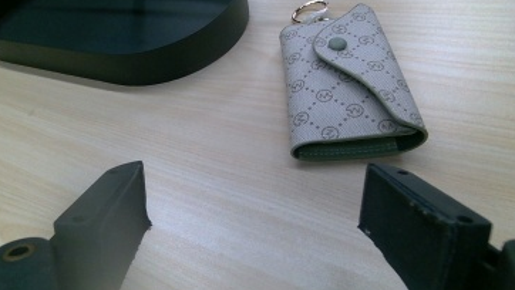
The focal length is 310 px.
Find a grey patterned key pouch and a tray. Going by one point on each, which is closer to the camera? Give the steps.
Grey patterned key pouch: pixel (354, 117), depth ≈ 15.6 cm
Tray: pixel (118, 36), depth ≈ 27.8 cm
Compare the depths: 15.6 < 27.8
Closer: grey patterned key pouch
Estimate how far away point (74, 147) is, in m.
0.211
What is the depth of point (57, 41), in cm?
29.5
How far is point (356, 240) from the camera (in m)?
0.142
